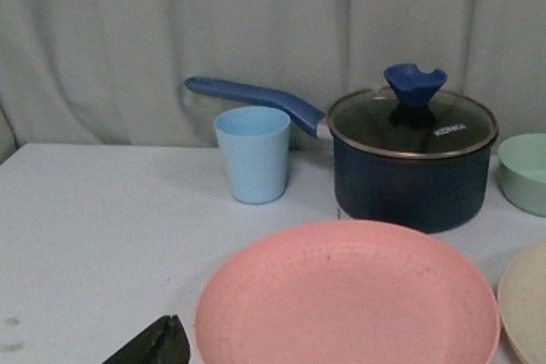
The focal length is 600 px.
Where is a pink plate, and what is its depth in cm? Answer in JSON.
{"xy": [349, 327], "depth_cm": 46.4}
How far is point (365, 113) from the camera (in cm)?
59.5
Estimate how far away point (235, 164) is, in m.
0.595
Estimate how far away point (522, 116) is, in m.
0.687
